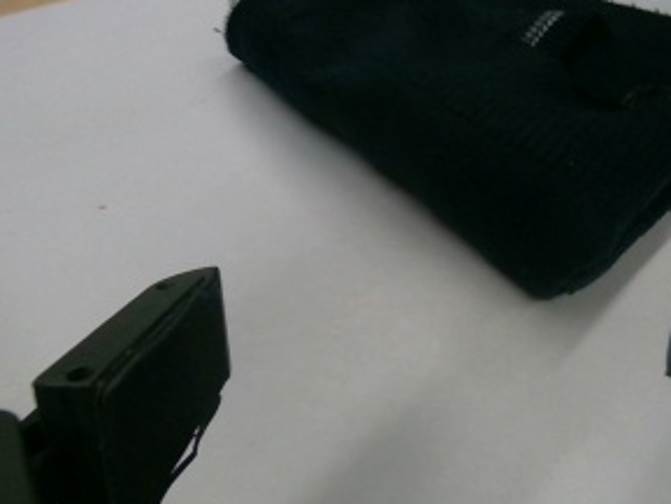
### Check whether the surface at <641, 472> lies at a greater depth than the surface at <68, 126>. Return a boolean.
False

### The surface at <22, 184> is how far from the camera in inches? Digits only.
9.6

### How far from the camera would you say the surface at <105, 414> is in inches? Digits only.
2.5

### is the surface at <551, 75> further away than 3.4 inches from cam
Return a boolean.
True

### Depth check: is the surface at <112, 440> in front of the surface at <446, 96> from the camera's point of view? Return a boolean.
True

